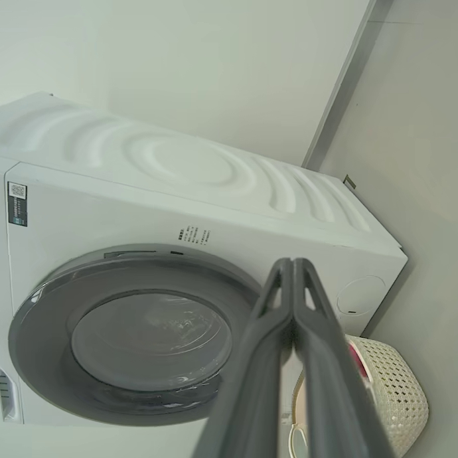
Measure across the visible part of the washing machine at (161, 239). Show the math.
Physical size ≈ 61.4 cm
Endpoints: (140, 122), (194, 421)
Apparent size = √((194 − 140)² + (421 − 122)²) = 304 px
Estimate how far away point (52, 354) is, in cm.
55.7
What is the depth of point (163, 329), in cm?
65.9
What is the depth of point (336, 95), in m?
0.985
